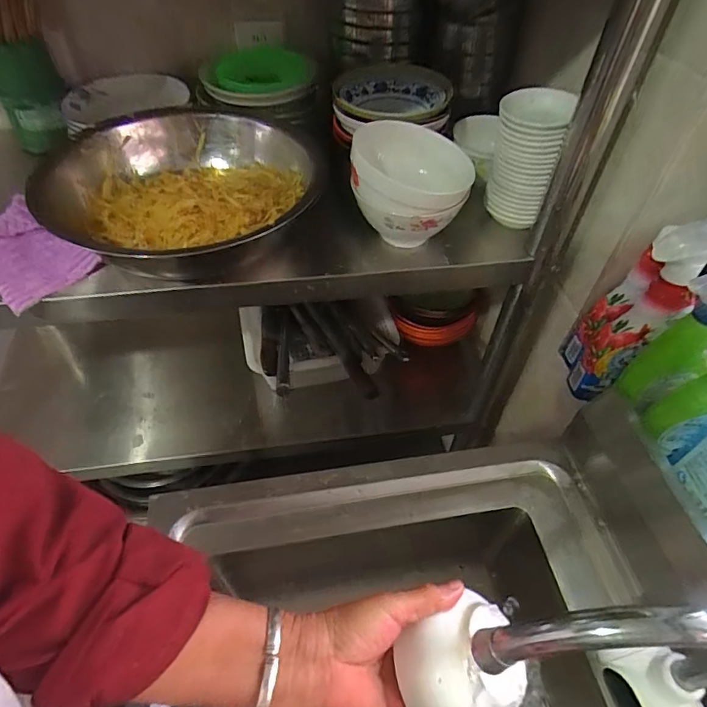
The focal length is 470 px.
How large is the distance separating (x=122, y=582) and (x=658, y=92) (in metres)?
0.647

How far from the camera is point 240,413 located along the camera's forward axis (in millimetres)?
909

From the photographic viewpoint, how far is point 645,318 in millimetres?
547

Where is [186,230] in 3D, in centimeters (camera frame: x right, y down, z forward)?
(-19.1, -14.1, 53.6)

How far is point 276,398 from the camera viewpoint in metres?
0.929

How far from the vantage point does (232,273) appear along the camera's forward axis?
57.2cm

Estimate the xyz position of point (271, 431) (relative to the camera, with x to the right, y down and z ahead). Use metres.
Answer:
(-0.158, 0.151, 0.904)

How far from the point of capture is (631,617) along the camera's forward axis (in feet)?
0.896

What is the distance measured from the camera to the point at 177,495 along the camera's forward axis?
1.960 feet

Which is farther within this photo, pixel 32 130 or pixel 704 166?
pixel 32 130

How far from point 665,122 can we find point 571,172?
0.096 metres

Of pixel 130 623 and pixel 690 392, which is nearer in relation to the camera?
pixel 130 623

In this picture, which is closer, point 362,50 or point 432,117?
point 432,117

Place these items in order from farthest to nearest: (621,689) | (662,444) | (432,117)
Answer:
1. (432,117)
2. (662,444)
3. (621,689)

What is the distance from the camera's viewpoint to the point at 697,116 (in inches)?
17.79

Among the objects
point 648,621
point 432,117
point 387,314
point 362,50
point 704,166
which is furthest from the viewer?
point 387,314

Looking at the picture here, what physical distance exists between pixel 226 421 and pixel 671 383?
71.8cm

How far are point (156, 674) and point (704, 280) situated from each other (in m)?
0.571

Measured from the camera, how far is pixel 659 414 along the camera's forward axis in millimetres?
548

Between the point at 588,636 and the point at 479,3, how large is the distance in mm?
760

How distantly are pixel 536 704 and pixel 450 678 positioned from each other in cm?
13.8

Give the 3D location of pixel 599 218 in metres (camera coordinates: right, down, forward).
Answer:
(0.309, -0.170, 0.589)

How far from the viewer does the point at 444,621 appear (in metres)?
0.357
